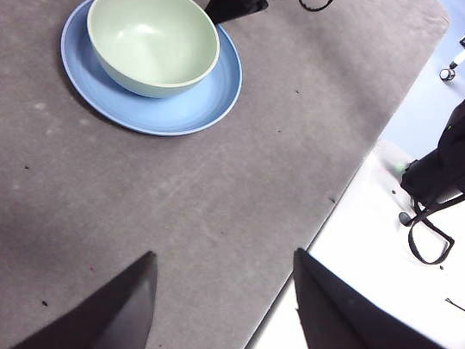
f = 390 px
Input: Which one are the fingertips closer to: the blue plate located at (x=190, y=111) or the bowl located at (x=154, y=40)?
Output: the blue plate
